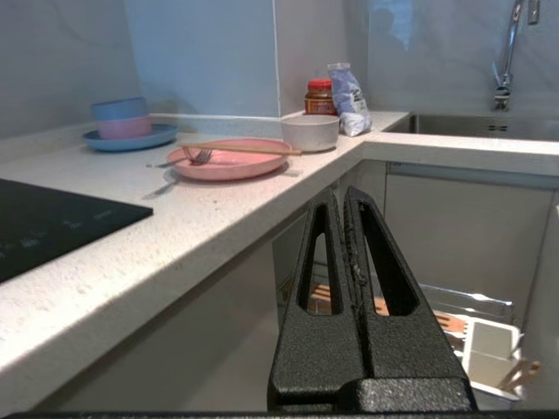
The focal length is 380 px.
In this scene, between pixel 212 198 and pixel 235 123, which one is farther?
pixel 235 123

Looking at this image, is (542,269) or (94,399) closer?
(94,399)

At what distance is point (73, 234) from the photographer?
1.360 ft

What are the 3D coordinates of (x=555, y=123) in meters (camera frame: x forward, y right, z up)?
(0.947, 0.733, 0.230)

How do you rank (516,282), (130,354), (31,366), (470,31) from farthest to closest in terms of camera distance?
(470,31)
(516,282)
(130,354)
(31,366)

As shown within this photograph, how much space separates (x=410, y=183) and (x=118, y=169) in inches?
22.14

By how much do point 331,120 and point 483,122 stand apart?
1.870ft

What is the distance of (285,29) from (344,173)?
1.124 ft

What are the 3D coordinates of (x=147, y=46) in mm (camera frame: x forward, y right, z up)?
(982, -333, 412)

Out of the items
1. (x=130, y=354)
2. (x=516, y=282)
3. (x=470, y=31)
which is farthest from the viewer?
(x=470, y=31)

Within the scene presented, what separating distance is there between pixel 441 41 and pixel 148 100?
901 mm

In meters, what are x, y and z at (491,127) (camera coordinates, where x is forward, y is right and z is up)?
(1.037, 0.606, 0.234)

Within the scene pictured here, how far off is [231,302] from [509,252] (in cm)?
57.3

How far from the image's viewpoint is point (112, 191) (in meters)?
0.567

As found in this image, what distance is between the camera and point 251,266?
1.714 feet

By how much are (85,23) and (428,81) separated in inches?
38.93

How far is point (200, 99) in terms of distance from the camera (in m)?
0.960

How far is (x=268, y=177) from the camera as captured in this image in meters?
0.580

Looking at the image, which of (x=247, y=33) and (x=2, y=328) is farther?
(x=247, y=33)

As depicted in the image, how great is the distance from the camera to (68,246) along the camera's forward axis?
38.9cm

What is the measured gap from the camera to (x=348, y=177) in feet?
2.547

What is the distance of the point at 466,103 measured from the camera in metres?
1.179

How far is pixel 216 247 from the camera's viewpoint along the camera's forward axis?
1.349 ft
